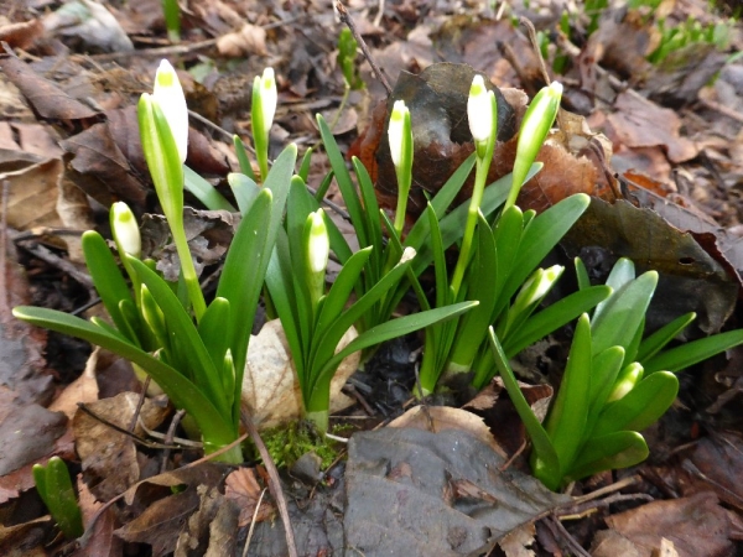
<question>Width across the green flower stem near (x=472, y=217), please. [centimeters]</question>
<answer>Looks like 0.3 centimetres.</answer>
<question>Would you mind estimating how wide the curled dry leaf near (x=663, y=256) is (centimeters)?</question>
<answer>Approximately 4.0 centimetres.</answer>
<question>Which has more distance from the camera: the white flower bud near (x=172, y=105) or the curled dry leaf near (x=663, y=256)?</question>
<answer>Probably the curled dry leaf.</answer>
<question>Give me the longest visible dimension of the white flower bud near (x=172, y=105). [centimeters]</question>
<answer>2.8 centimetres.</answer>
